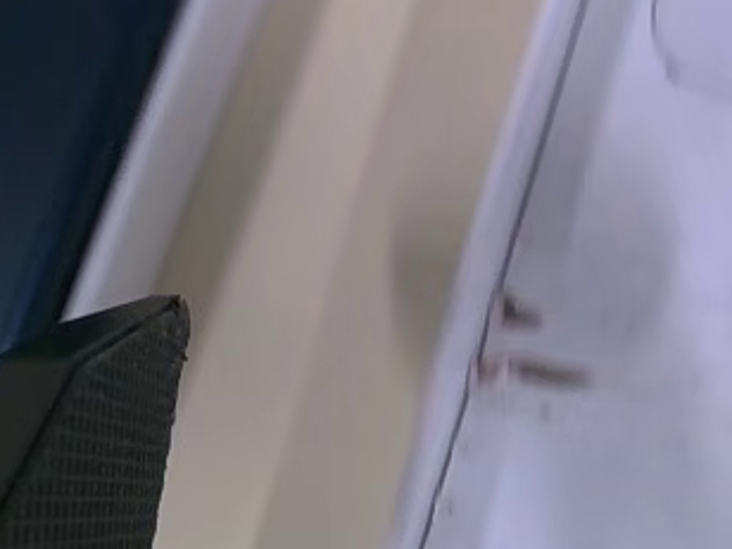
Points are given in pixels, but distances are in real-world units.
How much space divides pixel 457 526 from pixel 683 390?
0.039 metres

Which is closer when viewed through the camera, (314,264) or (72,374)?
(72,374)

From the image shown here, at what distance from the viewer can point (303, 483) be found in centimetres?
14.6

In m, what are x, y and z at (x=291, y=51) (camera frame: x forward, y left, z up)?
(0.153, 0.012, 0.036)

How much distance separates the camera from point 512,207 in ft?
0.467

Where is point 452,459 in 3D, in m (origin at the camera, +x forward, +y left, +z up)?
(0.141, -0.013, -0.028)

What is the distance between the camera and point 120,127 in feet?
0.462

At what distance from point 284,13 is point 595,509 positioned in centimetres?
9.2

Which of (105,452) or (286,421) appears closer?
(105,452)

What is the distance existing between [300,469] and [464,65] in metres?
0.068

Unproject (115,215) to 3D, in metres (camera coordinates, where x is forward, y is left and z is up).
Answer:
(0.144, 0.038, 0.009)

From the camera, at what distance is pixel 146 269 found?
15.0 cm

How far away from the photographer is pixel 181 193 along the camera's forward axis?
0.499 feet

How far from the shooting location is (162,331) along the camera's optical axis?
0.095m

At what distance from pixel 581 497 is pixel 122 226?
80 millimetres

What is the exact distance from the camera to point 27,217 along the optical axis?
0.139 metres

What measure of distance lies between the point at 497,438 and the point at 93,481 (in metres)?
0.076

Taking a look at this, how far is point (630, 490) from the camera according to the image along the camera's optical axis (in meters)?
0.136

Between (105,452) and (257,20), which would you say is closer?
(105,452)

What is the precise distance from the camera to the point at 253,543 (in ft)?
0.481
